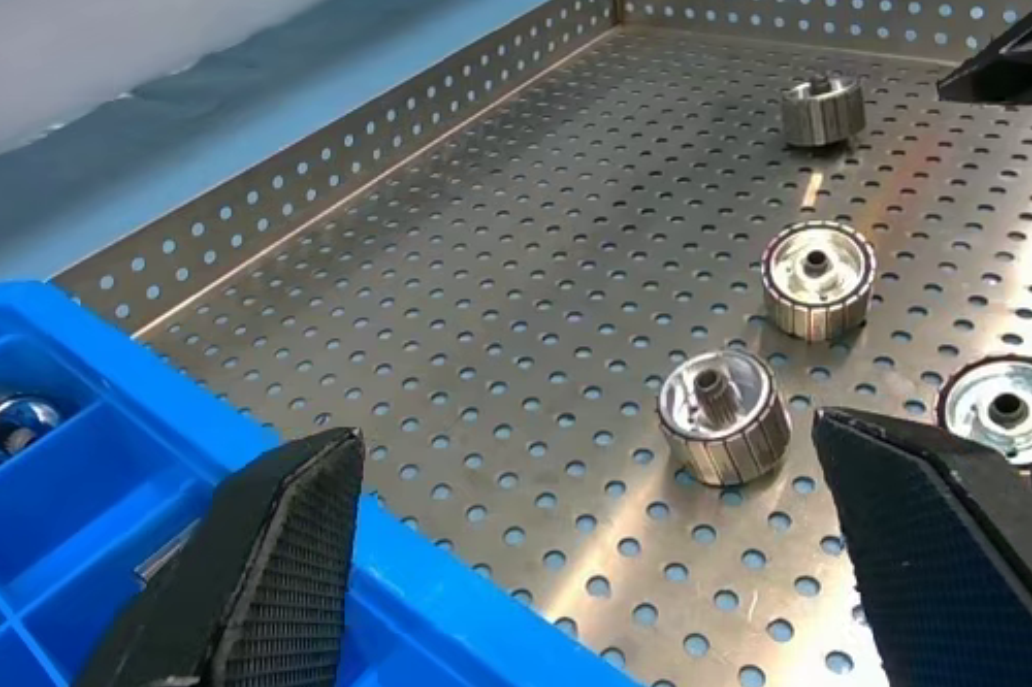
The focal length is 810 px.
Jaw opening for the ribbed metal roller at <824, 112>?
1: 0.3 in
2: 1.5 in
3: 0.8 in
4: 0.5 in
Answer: 2
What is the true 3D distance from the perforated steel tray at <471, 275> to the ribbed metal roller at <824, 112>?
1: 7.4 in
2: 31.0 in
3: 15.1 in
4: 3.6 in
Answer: 1
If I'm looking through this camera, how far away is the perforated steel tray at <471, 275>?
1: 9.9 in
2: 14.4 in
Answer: 2
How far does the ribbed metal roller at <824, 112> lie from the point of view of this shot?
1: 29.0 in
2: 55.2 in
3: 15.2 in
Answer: 3
